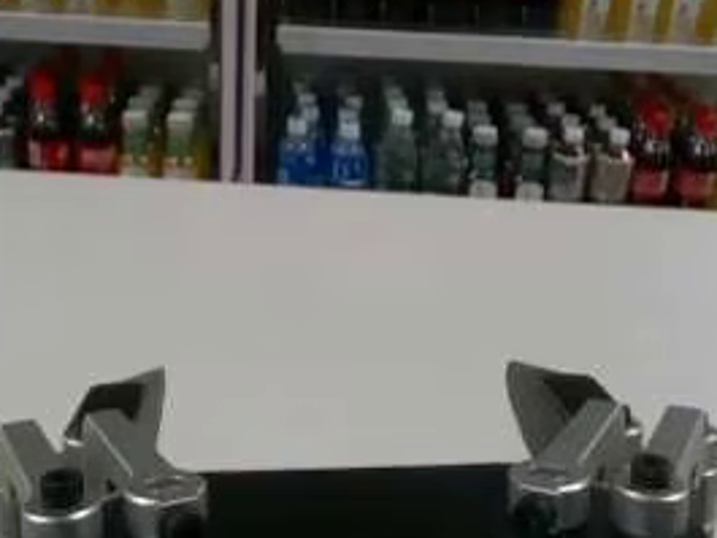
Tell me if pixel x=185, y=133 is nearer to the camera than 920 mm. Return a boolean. False
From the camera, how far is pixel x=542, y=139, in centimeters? 142.0 cm
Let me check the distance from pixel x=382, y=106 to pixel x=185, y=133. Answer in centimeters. 32.3 cm
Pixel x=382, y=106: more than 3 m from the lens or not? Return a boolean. False
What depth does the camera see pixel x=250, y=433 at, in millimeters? 351 mm
